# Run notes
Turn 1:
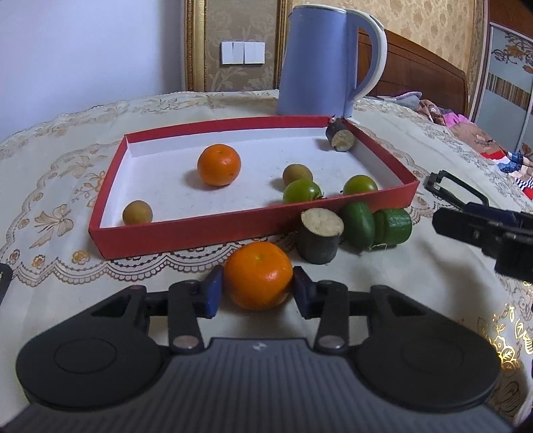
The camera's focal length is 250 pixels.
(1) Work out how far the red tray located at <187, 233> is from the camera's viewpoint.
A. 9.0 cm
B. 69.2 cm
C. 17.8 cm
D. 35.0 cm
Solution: C.
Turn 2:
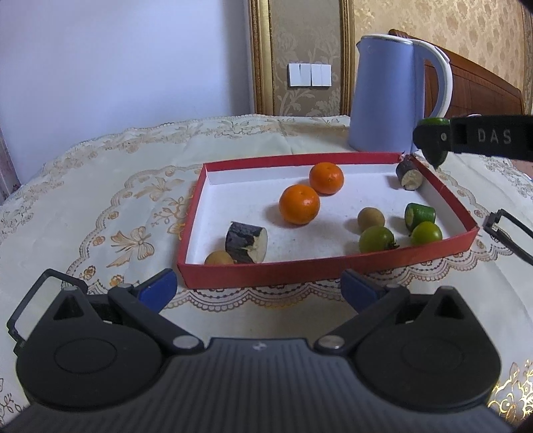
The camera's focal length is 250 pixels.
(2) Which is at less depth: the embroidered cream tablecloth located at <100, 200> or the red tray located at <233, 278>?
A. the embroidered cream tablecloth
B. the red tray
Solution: B.
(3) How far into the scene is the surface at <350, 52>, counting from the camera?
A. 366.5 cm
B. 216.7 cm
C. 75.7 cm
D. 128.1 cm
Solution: C.
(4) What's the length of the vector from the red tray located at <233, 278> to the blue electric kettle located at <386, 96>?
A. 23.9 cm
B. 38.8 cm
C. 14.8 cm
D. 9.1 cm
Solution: B.
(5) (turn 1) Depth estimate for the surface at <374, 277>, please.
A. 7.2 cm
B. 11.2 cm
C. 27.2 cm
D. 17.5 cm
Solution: D.
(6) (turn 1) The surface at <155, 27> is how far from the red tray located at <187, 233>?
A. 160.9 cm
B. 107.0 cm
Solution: B.
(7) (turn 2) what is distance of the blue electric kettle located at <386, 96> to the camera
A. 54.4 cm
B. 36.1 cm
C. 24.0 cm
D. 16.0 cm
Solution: B.
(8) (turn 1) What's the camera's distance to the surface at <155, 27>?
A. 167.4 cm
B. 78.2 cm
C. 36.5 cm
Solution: B.
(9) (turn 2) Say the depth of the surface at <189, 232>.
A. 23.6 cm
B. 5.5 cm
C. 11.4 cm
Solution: A.
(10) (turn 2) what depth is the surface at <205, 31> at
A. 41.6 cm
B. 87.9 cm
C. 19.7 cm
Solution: B.
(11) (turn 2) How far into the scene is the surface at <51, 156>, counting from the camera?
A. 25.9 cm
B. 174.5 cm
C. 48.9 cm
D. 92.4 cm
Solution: D.
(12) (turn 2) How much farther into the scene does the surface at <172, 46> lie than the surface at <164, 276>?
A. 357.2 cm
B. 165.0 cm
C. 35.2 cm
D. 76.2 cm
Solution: D.
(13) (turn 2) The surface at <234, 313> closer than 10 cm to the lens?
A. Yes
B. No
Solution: B.
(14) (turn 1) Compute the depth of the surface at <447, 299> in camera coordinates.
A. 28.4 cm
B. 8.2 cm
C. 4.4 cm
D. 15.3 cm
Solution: D.
